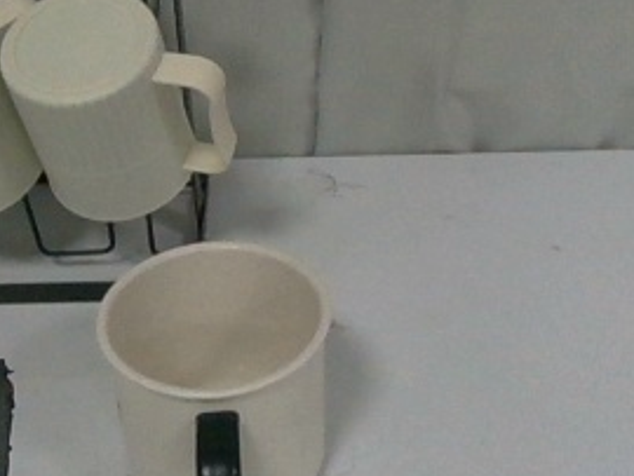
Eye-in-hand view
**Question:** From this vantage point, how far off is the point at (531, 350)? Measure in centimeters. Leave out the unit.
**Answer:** 48.9

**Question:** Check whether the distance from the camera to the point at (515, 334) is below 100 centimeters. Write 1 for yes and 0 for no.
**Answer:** 1

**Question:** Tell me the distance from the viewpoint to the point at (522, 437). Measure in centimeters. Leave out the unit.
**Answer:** 44.0

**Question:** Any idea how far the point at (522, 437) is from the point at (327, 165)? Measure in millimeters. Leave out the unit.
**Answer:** 255

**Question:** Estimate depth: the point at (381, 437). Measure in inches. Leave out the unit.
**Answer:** 17.4

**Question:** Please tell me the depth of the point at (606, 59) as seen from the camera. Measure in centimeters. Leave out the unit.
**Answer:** 59.3

